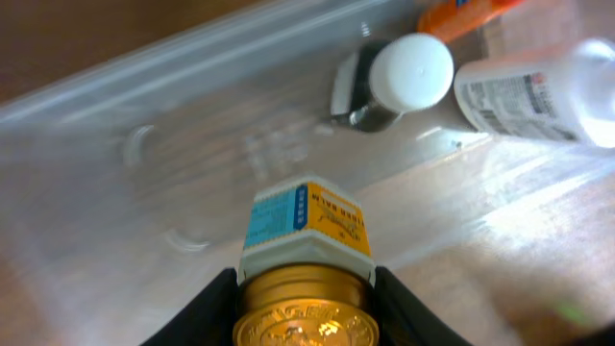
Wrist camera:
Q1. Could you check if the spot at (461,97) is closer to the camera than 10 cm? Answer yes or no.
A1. No.

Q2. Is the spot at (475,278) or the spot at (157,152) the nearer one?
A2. The spot at (157,152).

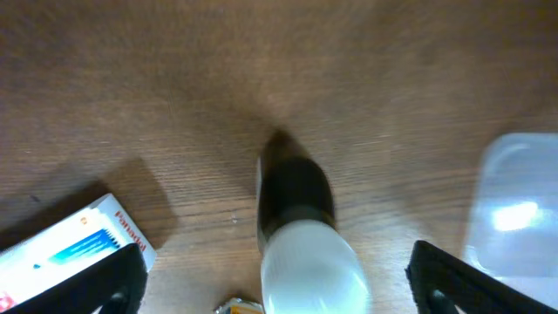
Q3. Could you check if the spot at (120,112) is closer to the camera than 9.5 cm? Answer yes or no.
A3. No.

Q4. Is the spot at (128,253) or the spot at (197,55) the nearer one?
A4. The spot at (128,253).

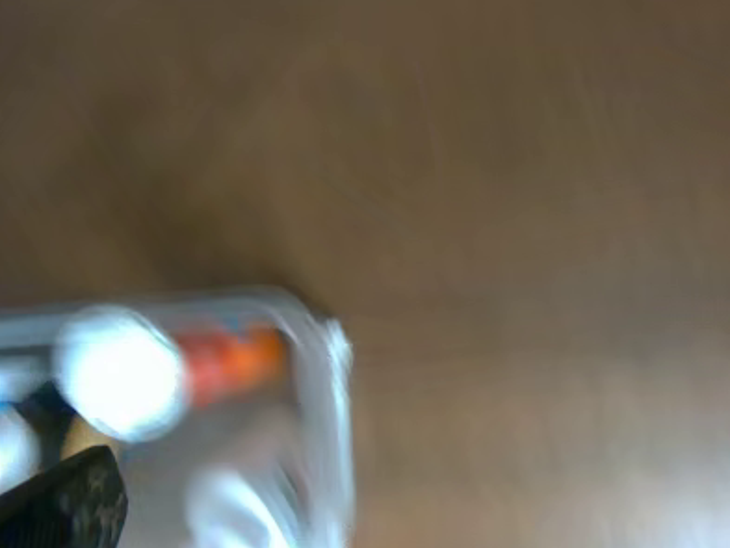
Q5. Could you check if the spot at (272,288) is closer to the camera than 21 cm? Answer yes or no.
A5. No.

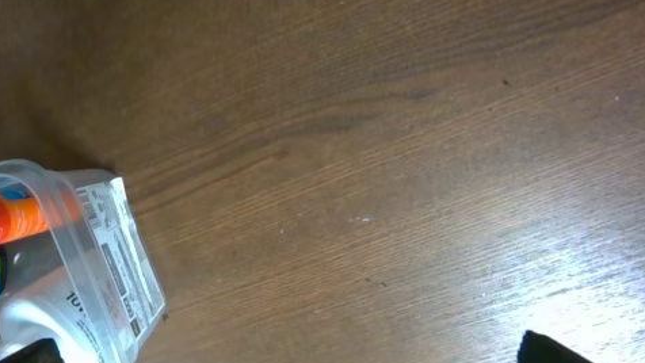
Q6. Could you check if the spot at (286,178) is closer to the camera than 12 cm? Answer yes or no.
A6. No.

